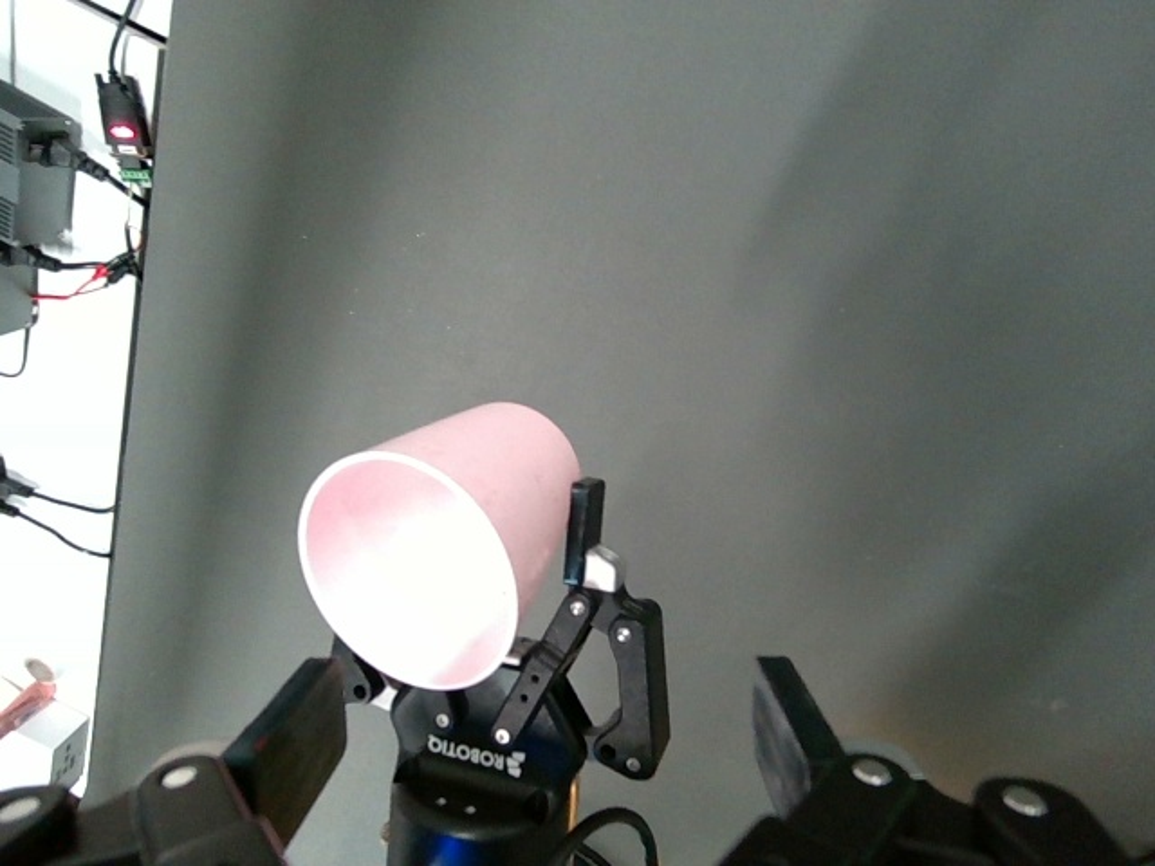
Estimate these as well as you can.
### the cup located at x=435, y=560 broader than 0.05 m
Yes

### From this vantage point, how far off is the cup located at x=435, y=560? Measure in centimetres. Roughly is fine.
29 cm

